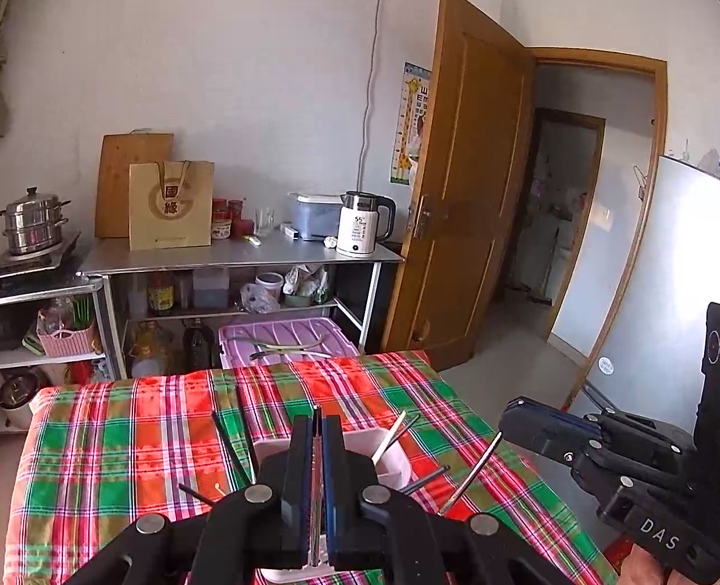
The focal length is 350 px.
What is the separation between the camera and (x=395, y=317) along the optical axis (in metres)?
1.573

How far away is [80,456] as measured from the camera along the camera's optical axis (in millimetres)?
327

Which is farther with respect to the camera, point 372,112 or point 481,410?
point 481,410

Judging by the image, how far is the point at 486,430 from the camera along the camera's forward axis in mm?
568

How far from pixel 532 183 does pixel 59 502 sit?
3953mm

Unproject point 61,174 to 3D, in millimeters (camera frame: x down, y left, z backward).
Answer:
(-550, 1199, -985)

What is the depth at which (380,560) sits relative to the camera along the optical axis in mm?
61

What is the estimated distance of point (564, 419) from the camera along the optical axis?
139mm

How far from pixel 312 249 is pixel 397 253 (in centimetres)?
37.6

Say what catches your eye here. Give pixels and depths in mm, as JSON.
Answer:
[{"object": "plaid tablecloth", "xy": [107, 447], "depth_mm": 362}]

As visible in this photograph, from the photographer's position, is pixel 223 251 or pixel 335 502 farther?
pixel 223 251

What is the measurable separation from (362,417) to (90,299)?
0.997 m

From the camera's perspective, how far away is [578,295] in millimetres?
2522

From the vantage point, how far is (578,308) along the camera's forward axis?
8.298ft

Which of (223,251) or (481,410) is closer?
(223,251)

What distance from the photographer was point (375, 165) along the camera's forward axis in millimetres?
1710

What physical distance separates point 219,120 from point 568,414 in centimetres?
154.3

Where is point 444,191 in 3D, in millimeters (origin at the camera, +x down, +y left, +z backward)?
(-437, -365, -1425)
